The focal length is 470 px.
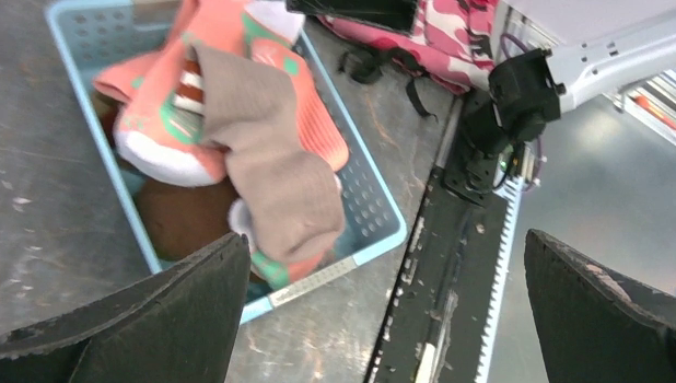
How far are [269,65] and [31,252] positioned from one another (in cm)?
24.3

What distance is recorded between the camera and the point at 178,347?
0.103 metres

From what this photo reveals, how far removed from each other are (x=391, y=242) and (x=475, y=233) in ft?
0.602

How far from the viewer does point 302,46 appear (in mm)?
480

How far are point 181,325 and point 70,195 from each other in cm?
37.8

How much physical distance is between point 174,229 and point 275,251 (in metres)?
0.081

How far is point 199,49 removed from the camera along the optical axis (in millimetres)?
381

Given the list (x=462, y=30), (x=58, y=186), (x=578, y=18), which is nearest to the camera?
(x=58, y=186)

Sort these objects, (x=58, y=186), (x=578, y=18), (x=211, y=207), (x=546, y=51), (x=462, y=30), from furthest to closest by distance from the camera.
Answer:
(x=578, y=18)
(x=462, y=30)
(x=546, y=51)
(x=58, y=186)
(x=211, y=207)

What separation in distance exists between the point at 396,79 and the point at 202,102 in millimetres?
305

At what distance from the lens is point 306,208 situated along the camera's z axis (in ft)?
1.287

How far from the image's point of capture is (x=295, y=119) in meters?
0.414

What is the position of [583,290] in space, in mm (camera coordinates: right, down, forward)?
(53, 21, 97)

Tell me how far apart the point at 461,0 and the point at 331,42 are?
22.3cm

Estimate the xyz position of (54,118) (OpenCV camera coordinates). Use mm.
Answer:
(-251, -65, 449)

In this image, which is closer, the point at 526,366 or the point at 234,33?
the point at 234,33

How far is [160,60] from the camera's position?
39.6 cm

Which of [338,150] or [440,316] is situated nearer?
[338,150]

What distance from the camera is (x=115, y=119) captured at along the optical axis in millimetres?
419

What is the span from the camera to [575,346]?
102 millimetres

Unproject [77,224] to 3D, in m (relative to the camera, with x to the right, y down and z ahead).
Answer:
(-0.216, 0.028, 0.421)

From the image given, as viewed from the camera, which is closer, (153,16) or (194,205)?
(194,205)

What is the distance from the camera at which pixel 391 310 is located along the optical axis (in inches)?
19.34
